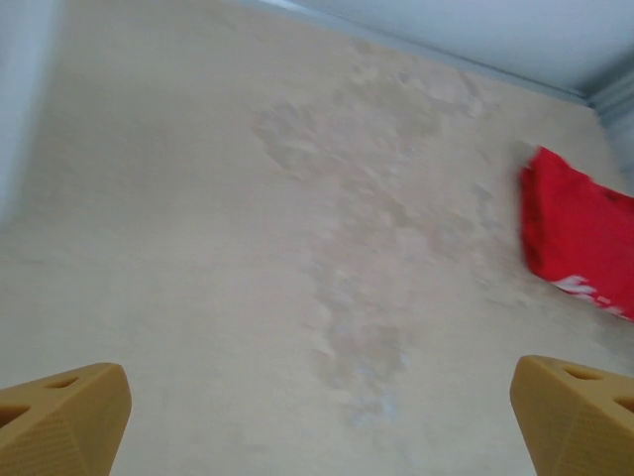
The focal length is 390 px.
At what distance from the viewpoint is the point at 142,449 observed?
0.23 metres

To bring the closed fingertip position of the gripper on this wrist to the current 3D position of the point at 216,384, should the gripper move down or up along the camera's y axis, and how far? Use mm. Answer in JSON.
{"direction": "down", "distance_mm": 67}

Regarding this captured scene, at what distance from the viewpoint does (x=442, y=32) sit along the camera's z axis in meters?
0.59

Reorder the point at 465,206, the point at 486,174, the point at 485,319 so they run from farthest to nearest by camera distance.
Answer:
1. the point at 486,174
2. the point at 465,206
3. the point at 485,319

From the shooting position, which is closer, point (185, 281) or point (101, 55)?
point (185, 281)

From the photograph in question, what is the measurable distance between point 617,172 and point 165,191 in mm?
732

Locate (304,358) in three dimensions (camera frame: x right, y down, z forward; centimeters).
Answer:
(-0.6, 9.4, 29.6)

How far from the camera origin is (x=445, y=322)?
369mm

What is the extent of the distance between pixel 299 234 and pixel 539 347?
0.981ft

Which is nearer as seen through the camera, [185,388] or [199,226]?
[185,388]

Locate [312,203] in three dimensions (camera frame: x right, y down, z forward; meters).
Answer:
(0.000, -0.028, 0.349)

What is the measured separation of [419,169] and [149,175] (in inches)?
11.04

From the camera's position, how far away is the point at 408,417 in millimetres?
318

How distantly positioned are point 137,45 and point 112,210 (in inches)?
6.05

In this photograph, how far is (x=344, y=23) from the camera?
0.47 metres

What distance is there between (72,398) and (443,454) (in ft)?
1.08

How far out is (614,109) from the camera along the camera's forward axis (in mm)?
717

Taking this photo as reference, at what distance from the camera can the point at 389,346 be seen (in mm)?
333

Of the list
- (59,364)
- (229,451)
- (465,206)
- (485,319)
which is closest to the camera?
(59,364)

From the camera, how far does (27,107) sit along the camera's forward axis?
26.8 centimetres

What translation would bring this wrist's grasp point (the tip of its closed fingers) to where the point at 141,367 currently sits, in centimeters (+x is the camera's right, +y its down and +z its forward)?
(-11.1, 5.0, 15.2)

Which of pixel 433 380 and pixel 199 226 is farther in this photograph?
pixel 433 380

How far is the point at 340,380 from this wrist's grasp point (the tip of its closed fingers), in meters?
0.22

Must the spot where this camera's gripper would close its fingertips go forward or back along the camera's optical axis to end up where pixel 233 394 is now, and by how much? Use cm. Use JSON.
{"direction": "forward", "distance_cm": 17.1}

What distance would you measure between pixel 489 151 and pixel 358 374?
1.152ft

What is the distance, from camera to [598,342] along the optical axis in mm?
466

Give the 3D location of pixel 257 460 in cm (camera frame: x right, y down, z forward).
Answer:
(-3.8, 15.1, 25.7)
